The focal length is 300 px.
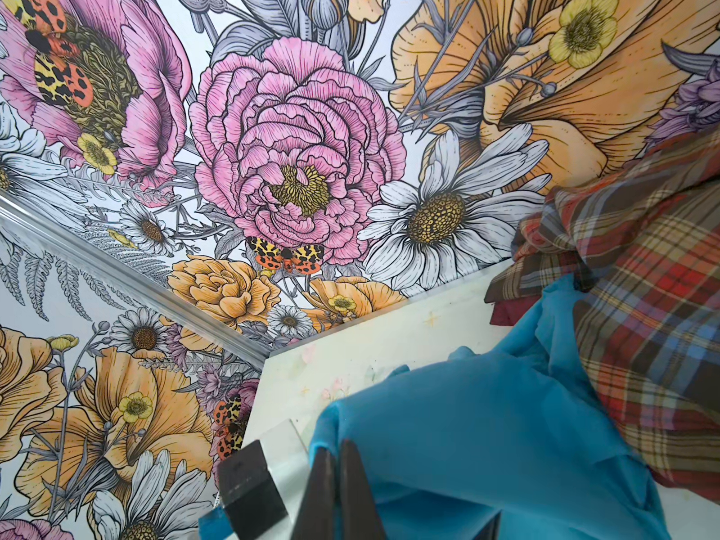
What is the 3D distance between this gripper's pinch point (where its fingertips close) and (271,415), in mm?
694

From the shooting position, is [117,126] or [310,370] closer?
[117,126]

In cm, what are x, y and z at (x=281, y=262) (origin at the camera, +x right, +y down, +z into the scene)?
(-16.6, -1.3, 62.3)

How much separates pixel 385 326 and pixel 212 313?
471 mm

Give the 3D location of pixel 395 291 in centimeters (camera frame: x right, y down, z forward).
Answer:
(7.4, 4.5, 65.0)

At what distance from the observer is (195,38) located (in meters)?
0.365

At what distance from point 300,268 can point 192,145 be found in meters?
0.282

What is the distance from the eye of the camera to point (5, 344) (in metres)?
0.483

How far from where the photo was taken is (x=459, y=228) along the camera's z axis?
0.526 metres

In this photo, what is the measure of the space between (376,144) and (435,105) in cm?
8.6

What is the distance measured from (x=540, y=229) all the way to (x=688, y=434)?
220 mm

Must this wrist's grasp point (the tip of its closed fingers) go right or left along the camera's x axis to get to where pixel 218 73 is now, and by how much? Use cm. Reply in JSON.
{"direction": "left", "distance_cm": 17.6}

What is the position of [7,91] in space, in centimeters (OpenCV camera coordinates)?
(-51.7, -24.7, 41.9)

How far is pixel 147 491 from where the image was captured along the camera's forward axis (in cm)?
56.6

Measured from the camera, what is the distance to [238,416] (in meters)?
0.781

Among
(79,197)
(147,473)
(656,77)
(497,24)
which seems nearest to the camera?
(497,24)

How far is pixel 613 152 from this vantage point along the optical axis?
42.2 centimetres

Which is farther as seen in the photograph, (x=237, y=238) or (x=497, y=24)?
(x=237, y=238)

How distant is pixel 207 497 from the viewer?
648mm

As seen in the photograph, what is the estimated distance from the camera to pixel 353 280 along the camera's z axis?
0.640 m

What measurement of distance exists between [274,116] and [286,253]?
9.79 inches

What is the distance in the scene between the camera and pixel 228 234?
58.1 centimetres

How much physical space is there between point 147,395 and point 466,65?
0.805 meters

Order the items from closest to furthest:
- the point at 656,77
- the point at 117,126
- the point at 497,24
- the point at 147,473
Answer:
the point at 497,24
the point at 656,77
the point at 117,126
the point at 147,473

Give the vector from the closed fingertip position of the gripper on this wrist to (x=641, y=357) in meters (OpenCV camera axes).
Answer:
(0.216, 0.006, 0.147)

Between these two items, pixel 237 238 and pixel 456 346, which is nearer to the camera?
pixel 456 346

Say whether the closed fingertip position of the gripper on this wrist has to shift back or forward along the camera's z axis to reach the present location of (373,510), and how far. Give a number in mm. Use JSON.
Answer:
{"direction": "back", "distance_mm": 29}
